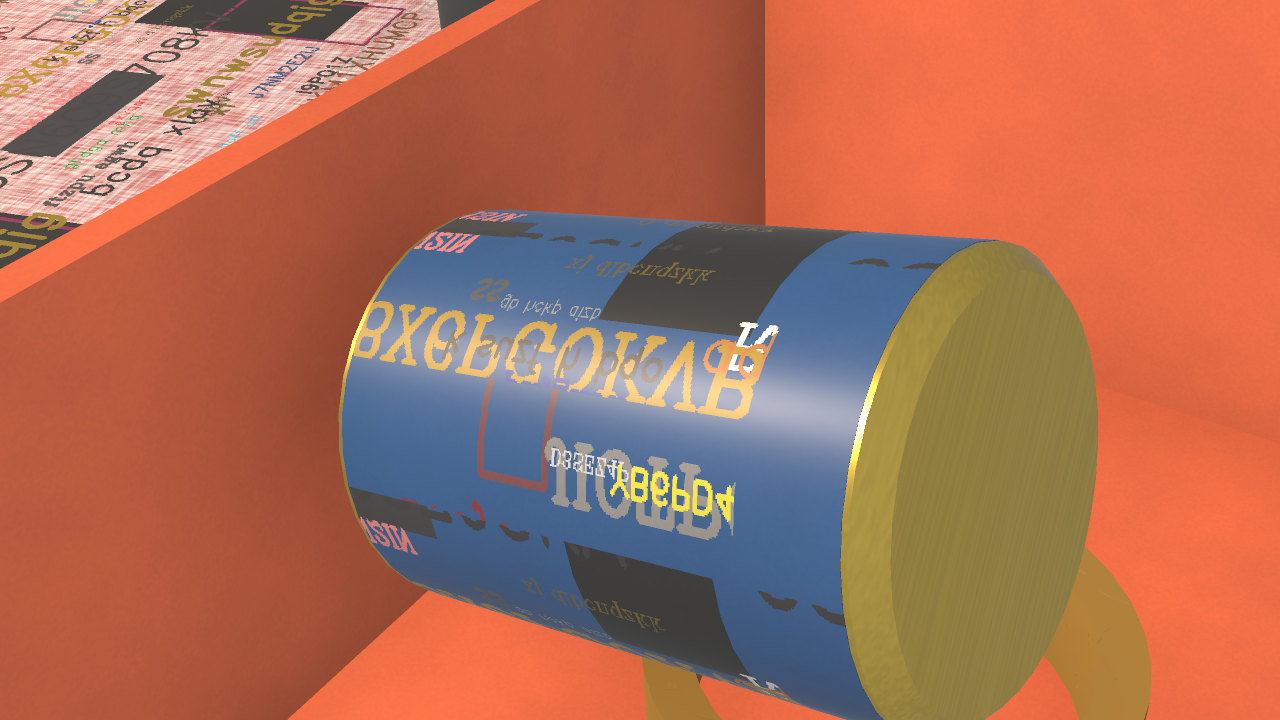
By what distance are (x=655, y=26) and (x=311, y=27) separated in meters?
0.31

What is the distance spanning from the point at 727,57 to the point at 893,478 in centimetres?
20.0

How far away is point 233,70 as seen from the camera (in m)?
0.57

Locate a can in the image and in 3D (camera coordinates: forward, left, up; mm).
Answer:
(735, 448), at (198, -13, -12)

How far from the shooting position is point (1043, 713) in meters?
0.29

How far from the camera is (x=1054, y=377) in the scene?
0.22m

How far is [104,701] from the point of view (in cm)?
25.3

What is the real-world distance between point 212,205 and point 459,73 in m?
0.06

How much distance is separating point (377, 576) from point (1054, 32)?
0.633 feet

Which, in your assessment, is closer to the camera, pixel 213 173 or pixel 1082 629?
pixel 213 173

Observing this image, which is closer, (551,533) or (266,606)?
(551,533)

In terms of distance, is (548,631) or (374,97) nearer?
(374,97)

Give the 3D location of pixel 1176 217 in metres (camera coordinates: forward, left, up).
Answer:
(0.337, -0.124, 0.033)

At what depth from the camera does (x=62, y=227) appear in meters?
0.47

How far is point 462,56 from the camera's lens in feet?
0.92

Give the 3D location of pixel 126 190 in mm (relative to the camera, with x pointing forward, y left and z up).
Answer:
(493, 173, 57)

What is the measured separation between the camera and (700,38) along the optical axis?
0.35 meters

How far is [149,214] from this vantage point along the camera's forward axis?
23.1 centimetres
